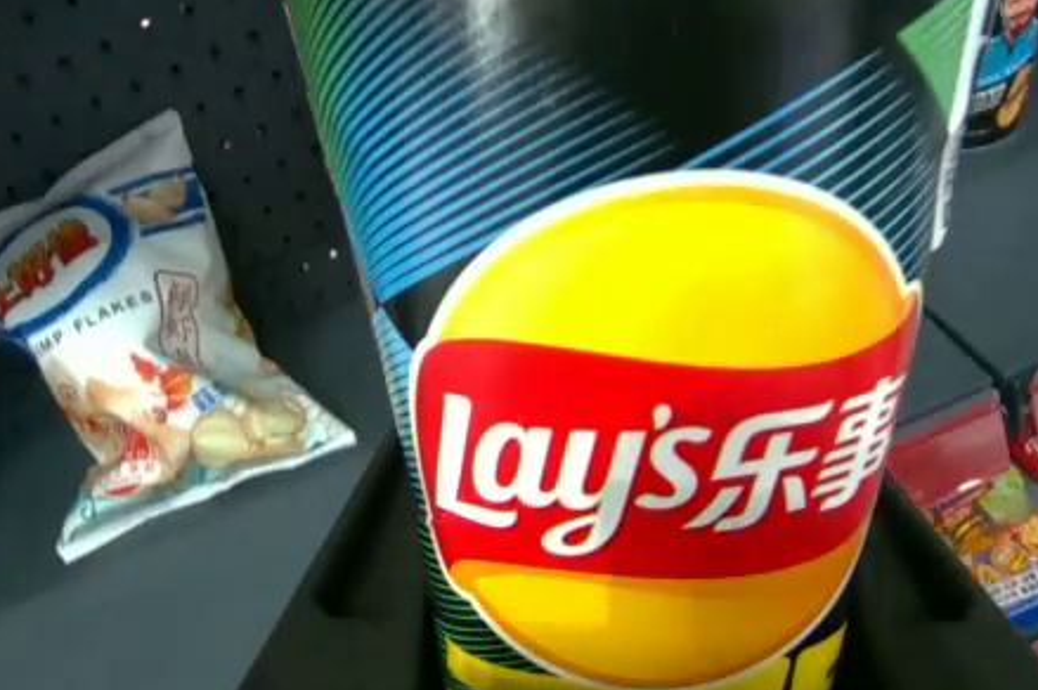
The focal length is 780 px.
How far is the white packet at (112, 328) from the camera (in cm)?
43.4
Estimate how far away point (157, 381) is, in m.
0.407
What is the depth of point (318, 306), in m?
0.553
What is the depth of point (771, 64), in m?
0.043
